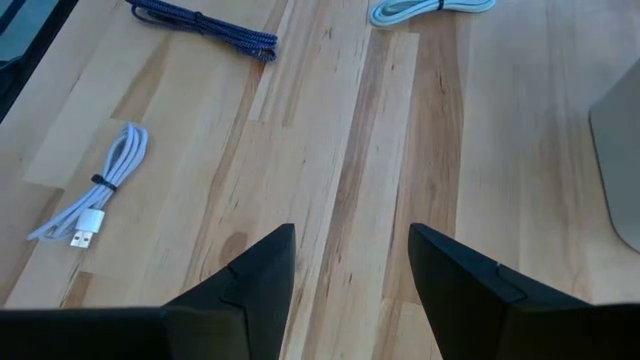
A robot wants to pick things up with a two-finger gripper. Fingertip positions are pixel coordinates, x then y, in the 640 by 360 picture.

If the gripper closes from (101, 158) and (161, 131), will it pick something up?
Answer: Yes

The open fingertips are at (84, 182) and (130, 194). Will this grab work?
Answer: Yes

